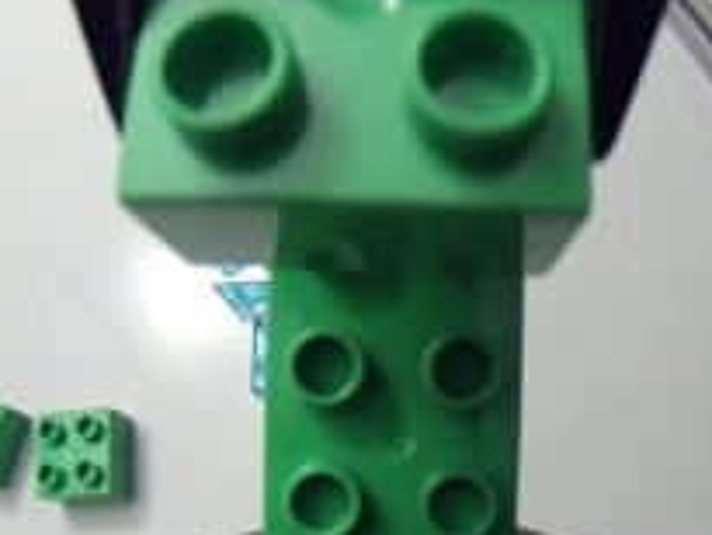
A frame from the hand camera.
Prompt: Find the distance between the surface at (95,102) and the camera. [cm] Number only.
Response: 34.9

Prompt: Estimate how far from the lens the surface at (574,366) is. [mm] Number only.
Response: 261

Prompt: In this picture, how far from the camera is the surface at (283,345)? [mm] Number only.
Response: 92

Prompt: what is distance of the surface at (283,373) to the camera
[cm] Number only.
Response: 9.1

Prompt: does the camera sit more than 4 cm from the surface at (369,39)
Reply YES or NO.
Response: YES

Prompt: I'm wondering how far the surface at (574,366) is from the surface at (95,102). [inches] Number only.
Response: 9.5

